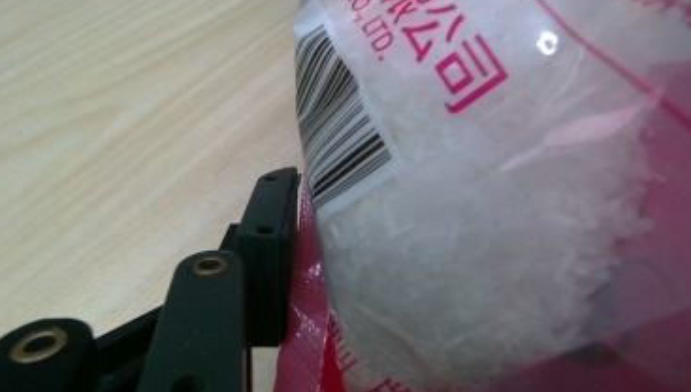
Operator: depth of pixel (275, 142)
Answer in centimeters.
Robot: 16.0cm
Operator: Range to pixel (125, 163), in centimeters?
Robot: 15.3cm
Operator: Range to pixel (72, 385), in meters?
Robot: 0.049m
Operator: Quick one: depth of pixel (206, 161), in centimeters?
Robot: 15.4cm
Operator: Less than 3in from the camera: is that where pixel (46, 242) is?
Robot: no
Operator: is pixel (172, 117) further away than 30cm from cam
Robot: no
